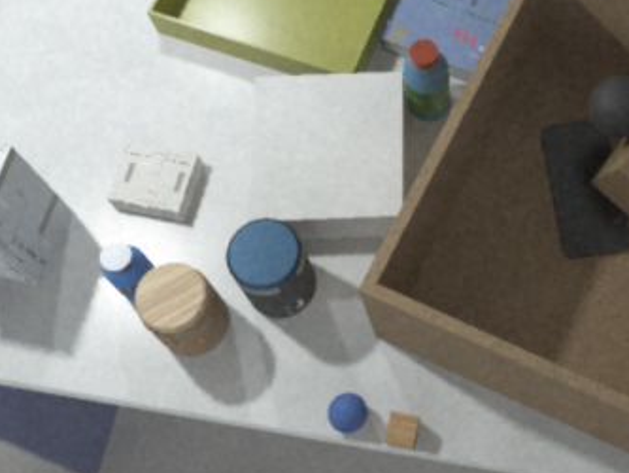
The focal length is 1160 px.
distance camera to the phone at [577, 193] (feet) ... 4.0
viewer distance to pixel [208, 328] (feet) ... 3.9
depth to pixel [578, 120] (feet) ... 4.2
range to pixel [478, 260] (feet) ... 4.0
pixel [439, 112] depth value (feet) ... 4.2
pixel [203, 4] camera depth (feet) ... 4.5
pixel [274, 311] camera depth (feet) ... 4.0
